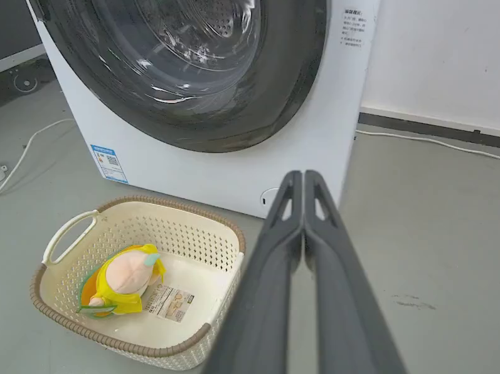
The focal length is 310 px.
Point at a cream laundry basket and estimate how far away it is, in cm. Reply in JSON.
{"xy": [198, 238], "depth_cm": 60.4}
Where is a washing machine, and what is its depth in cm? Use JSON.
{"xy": [206, 32], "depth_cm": 51.7}
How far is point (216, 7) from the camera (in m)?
0.487
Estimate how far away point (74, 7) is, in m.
0.491
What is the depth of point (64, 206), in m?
0.755
